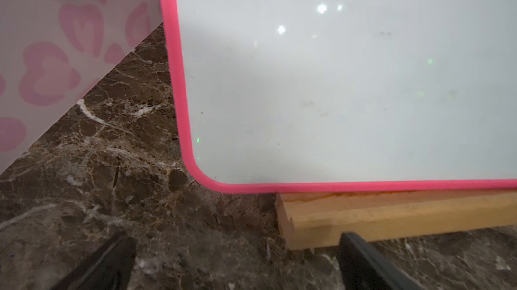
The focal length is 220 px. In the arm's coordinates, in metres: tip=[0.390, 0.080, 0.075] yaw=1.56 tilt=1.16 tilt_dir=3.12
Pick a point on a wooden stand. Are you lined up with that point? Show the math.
Wooden stand: pixel (381, 215)
Going straight down, the gripper lands at: (232, 265)
Gap right in the image ≈ 0.071 m
Gap up in the image ≈ 0.013 m
Image right, in the arm's axes = (cos(yaw), sin(yaw)) = (cos(1.56), sin(1.56)) = (0.011, 1.000)
Image up, in the arm's axes = (-sin(yaw), cos(yaw)) = (-1.000, 0.011)
Move = gap right * image right + gap up * image up = 0.071 * (0.011, 1.000) + 0.013 * (-1.000, 0.011) = (-0.012, 0.071) m
Target = tip + move = (0.390, 0.080) + (-0.012, 0.071) = (0.378, 0.151) m
Length of the move = sqrt((-0.012)^2 + 0.071^2) = 0.072 m
Lined up (within 0.02 m)? 0.072 >= 0.02, so no
